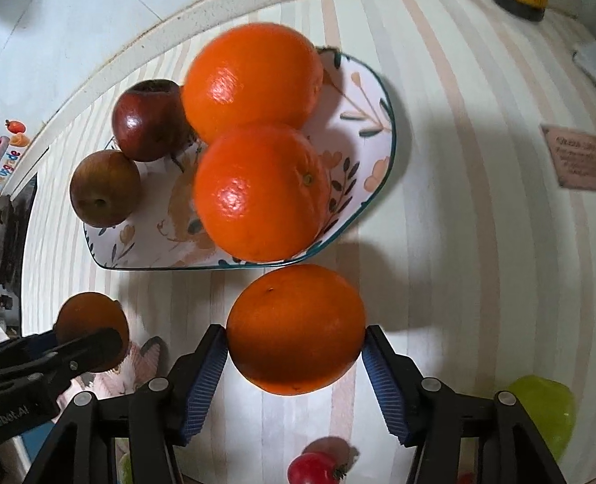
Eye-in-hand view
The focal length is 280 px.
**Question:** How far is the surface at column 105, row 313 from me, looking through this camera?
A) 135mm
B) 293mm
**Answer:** A

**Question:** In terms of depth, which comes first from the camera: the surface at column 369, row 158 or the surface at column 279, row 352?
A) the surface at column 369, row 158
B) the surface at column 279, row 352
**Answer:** B

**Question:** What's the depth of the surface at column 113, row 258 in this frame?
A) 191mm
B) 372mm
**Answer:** A

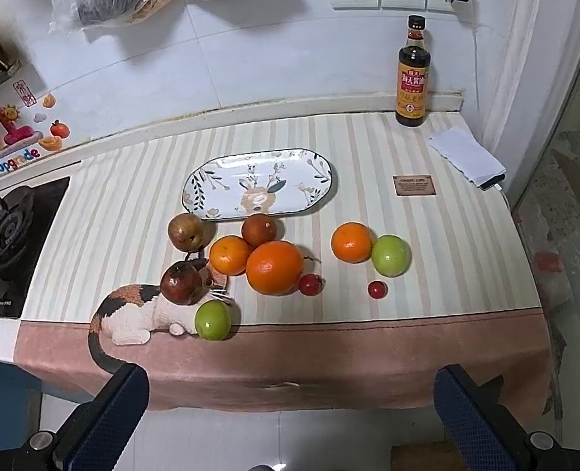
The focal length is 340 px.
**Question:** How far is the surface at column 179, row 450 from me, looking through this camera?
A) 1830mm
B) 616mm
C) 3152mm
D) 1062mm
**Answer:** D

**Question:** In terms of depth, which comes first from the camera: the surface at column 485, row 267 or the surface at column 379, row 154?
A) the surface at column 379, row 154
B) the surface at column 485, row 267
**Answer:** B

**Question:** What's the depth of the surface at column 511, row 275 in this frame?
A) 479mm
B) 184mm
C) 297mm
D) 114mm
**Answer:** A

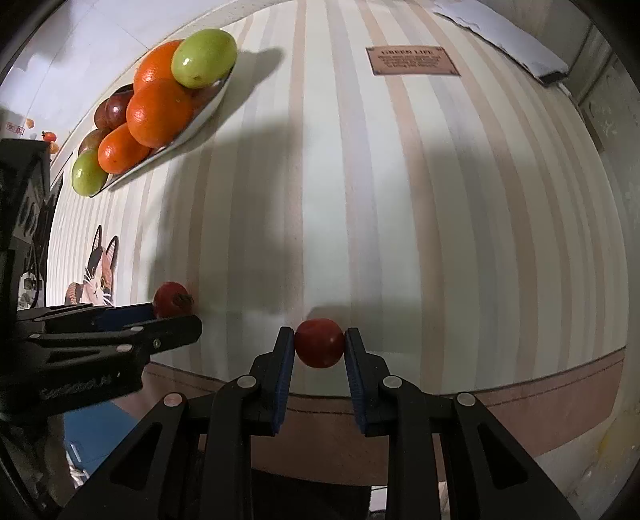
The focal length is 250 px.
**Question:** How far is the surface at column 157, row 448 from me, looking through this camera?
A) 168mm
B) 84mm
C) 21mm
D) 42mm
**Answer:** D

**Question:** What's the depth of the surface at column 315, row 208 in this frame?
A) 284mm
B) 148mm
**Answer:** B

